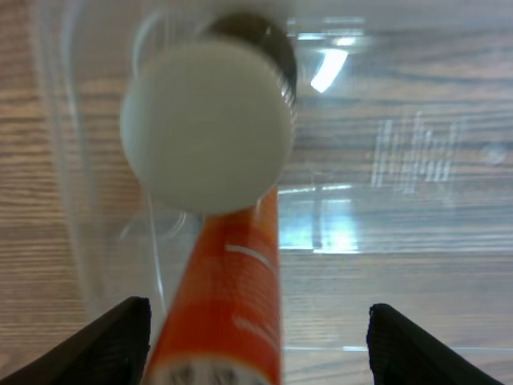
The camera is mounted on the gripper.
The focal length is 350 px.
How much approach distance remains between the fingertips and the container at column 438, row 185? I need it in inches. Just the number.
3.7

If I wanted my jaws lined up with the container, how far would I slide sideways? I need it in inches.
right: 3.7

